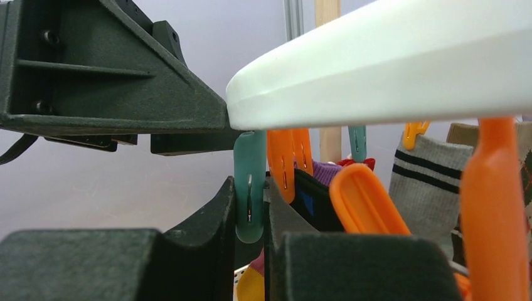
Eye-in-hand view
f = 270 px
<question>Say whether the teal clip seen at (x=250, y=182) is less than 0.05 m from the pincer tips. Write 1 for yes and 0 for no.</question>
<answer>1</answer>
